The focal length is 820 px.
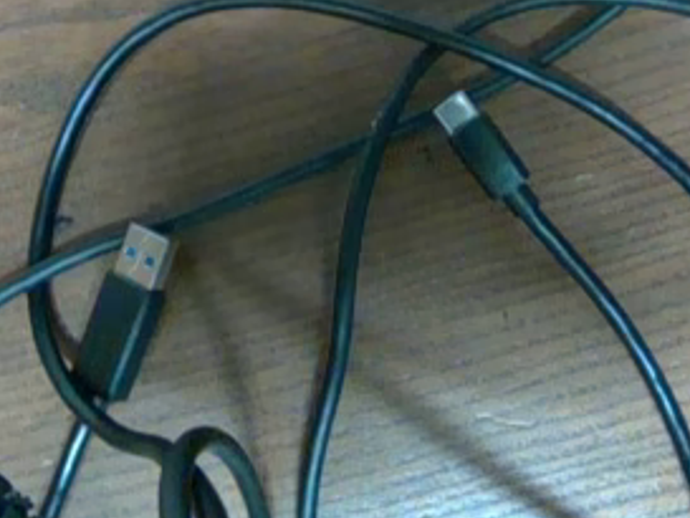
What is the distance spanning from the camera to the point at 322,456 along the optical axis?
19.1 cm

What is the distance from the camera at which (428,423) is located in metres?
0.193

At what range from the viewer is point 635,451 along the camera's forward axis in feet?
0.623

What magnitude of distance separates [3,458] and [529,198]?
137 mm

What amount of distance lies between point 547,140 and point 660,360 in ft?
0.193

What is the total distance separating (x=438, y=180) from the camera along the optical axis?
198 mm

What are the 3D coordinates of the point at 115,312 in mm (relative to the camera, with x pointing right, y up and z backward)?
(-51, -12, -187)

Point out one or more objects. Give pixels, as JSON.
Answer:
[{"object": "black cables", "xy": [248, 1]}]

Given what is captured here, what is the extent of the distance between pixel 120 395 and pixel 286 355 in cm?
3.8

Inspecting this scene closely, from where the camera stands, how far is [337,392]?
0.632 feet

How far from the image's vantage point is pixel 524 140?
19.7cm

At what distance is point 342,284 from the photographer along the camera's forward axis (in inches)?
7.62

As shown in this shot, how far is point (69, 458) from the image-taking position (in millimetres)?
194

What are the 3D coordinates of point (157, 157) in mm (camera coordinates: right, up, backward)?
(-45, 25, -202)

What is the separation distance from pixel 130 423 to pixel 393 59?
107 millimetres
